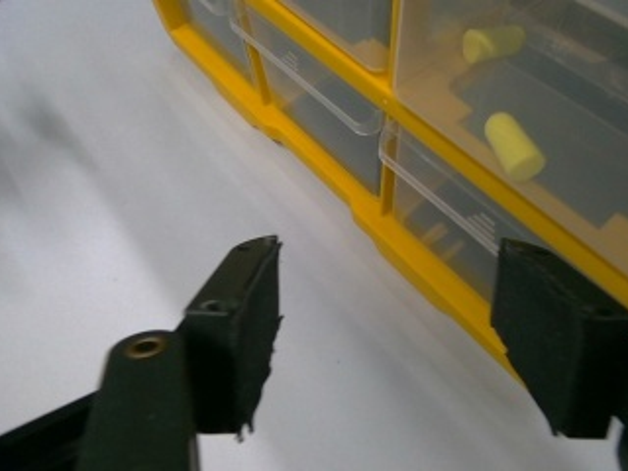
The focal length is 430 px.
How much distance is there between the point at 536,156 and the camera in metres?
0.122

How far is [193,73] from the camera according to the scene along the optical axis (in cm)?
35.7

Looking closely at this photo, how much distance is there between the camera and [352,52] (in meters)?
0.170

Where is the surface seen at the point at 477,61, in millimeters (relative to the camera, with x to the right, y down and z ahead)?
(48, -51, 122)

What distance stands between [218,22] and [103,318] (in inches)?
8.18

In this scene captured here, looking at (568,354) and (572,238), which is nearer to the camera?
(568,354)

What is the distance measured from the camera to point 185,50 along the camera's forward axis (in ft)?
1.119

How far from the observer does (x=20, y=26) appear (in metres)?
0.413

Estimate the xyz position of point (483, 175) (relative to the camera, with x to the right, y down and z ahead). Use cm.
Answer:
(6.0, -2.1, 14.5)

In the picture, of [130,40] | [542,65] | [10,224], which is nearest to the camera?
[542,65]

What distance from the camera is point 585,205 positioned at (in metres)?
0.118

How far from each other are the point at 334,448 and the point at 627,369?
0.175 m

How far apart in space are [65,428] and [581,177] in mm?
131

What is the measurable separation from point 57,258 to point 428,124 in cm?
25.4

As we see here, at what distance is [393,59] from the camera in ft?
0.500

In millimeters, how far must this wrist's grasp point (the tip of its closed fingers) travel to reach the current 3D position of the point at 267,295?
34

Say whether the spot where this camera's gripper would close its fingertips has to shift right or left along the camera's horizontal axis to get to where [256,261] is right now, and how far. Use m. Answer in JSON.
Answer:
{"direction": "left", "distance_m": 0.029}

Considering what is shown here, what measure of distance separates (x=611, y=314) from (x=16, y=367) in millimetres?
295

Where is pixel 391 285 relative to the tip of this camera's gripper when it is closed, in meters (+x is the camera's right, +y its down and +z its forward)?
(0.029, 0.023, 0.141)

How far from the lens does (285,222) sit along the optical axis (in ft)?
0.921

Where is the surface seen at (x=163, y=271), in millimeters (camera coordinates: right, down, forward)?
(-93, 23, 274)

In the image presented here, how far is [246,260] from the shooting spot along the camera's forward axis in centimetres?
9.0

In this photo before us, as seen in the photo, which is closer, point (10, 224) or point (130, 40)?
point (10, 224)

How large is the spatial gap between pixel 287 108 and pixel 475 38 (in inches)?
6.88

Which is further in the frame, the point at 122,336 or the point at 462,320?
the point at 122,336

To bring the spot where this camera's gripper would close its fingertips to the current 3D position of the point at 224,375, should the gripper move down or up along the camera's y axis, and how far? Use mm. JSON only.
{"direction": "down", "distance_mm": 17}

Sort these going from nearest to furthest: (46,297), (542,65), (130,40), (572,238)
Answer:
(542,65), (572,238), (46,297), (130,40)
